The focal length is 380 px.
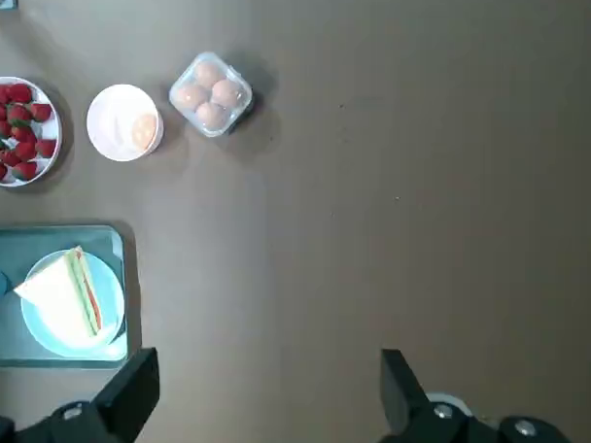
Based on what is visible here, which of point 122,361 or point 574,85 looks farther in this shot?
point 122,361

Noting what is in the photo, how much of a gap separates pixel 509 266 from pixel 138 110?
0.642 m

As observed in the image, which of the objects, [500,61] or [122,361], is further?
[122,361]

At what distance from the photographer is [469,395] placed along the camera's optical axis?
603mm

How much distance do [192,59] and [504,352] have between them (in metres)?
0.685

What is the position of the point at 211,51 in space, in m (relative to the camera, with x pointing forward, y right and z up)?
(0.605, -0.136, 0.274)

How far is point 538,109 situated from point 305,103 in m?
0.353

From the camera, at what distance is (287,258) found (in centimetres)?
61.7

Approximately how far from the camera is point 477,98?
1.878 ft

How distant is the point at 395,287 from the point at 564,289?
0.841ft

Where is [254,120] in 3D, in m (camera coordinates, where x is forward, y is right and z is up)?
(0.606, -0.067, 0.162)

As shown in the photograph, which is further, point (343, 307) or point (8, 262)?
point (8, 262)

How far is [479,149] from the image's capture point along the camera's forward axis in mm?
577

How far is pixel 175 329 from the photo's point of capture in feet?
2.107

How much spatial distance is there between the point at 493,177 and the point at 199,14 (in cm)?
53.2

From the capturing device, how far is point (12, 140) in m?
0.633

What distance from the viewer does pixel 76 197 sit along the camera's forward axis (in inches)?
25.34

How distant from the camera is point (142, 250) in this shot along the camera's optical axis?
0.639 meters

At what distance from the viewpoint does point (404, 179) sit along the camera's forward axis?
59.1 cm

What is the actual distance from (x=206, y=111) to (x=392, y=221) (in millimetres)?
331

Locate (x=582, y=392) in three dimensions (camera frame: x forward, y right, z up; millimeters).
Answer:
(585, 447, -267)
